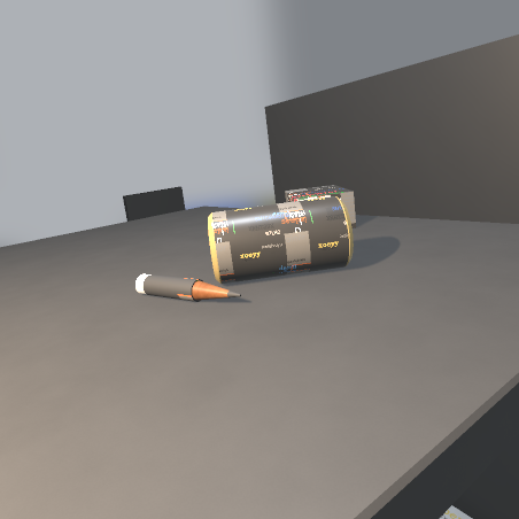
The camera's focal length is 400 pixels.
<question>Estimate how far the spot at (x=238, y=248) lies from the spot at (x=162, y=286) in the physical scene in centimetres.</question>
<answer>7.3</answer>
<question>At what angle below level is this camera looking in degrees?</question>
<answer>15</answer>
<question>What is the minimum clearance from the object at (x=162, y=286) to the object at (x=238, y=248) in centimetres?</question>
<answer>1.5</answer>
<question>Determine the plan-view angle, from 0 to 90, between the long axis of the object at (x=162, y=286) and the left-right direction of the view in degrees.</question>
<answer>32</answer>
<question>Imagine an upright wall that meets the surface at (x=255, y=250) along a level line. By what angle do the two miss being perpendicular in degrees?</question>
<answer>89</answer>
